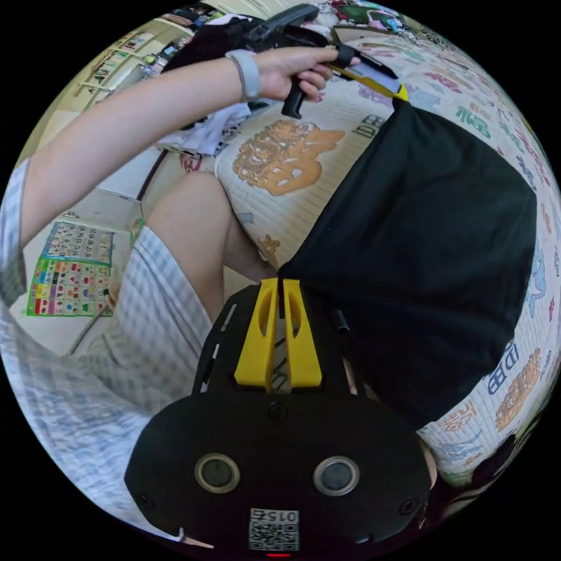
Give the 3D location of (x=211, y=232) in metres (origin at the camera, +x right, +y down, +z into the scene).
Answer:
(-0.108, -0.080, 0.229)

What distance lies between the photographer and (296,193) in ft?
0.64

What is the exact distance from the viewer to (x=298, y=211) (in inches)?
7.73

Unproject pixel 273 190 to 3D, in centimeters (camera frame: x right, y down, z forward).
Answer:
(-1.2, -13.5, 21.0)

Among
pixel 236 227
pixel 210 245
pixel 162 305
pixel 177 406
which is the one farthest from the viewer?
pixel 236 227

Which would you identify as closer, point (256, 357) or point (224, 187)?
point (256, 357)

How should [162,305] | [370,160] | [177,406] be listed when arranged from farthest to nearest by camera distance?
1. [162,305]
2. [370,160]
3. [177,406]

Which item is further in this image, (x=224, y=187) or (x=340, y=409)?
(x=224, y=187)

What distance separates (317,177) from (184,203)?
200 millimetres

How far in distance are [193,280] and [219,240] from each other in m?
0.08

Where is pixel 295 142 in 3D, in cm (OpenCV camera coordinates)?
(2.2, -22.1, 19.8)

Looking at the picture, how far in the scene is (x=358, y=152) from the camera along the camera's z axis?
16.1 centimetres

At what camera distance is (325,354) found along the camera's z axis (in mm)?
68

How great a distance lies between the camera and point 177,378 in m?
0.14

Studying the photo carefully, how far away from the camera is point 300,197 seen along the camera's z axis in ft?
0.64

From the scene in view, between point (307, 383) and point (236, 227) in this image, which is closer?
point (307, 383)

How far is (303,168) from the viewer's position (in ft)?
0.63

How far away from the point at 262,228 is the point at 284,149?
13.6cm

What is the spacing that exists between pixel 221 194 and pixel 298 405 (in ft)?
1.01

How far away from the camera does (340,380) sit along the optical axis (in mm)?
57

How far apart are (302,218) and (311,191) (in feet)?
0.13

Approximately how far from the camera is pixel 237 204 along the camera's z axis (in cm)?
25.2

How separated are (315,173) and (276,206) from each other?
0.07 meters
